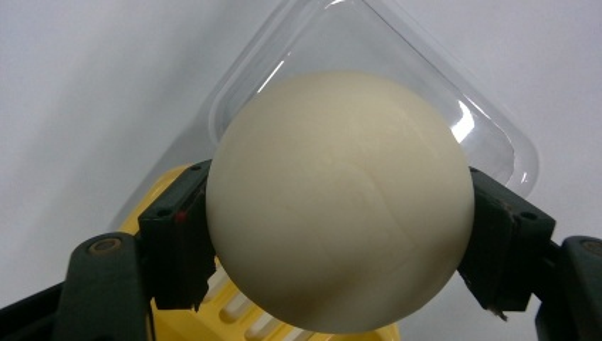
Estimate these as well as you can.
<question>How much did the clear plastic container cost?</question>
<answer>The photo doesn't show a price, so I can't tell what it cost.</answer>
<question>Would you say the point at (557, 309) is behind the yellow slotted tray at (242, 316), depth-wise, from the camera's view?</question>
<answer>no</answer>
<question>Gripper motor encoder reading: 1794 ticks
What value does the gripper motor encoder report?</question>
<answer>The gripper motor encoder reports 1794 ticks.</answer>
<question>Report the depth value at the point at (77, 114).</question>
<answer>0.156 m</answer>
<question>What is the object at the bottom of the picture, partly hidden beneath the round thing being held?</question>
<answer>It is a yellow basket or tray with slots in it.</answer>
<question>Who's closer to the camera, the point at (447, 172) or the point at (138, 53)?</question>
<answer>the point at (447, 172)</answer>
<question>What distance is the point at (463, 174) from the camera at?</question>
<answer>0.075 m</answer>
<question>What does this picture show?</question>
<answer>A black gripper holds a smooth, round, cream-white object above a clear plastic container and a yellow slotted item on a pale surface.</answer>
